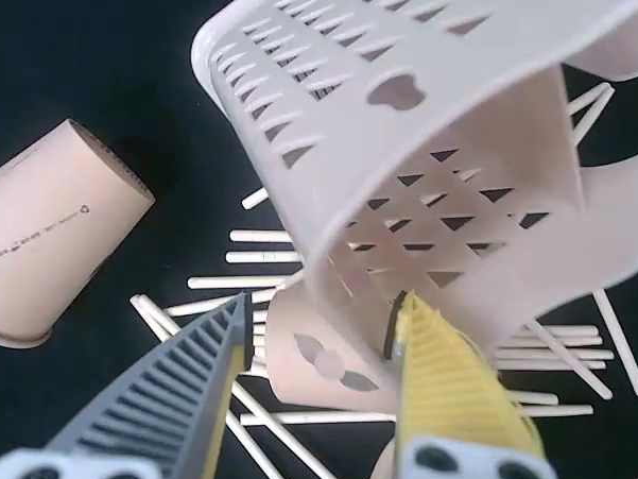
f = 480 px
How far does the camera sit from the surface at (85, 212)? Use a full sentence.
The estimated depth of the surface at (85, 212) from the camera is 8.4 in.
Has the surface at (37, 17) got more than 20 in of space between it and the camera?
no
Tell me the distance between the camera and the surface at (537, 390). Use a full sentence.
The z-distance from the camera to the surface at (537, 390) is 10.5 in.
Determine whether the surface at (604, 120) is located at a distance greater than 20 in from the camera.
no
